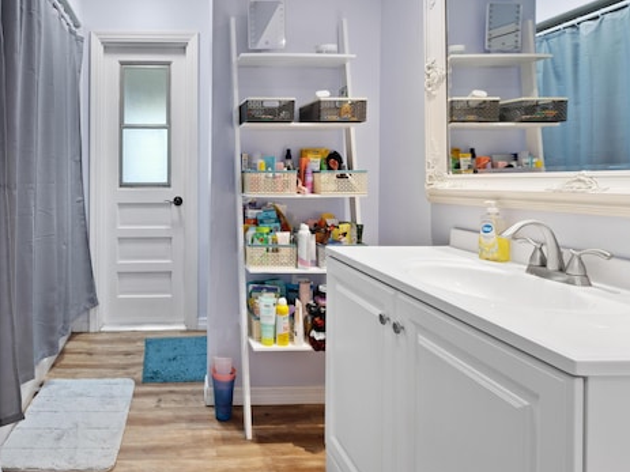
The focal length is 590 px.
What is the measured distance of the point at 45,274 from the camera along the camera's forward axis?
9.64 ft

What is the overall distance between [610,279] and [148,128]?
3519mm

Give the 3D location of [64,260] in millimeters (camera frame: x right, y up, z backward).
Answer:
(-1426, -139, -3286)

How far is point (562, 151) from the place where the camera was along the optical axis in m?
1.54

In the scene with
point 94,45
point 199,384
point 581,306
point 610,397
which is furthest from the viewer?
point 94,45

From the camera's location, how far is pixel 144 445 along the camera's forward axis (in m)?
2.38

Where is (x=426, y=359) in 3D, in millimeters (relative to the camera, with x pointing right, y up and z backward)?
(234, -260, -1249)

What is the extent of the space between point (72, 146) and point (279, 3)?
1.76 m

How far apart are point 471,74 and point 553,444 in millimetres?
1454

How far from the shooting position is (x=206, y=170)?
411 centimetres

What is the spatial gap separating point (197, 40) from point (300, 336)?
2515 mm

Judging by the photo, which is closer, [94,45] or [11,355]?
[11,355]

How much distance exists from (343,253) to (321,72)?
1.22 metres

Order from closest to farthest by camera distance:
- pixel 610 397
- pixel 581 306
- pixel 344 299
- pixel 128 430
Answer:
pixel 610 397
pixel 581 306
pixel 344 299
pixel 128 430

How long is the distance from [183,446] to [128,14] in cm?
302

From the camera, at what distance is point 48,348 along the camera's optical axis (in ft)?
9.84

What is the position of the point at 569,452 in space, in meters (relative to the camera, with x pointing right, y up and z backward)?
(0.33, -0.28, -0.78)

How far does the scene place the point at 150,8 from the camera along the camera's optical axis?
4.05 m

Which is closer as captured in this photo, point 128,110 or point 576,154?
point 576,154

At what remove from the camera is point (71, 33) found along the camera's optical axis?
3.58 metres

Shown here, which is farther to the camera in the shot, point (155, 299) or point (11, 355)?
point (155, 299)

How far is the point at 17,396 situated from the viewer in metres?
2.12

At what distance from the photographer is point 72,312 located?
352 centimetres
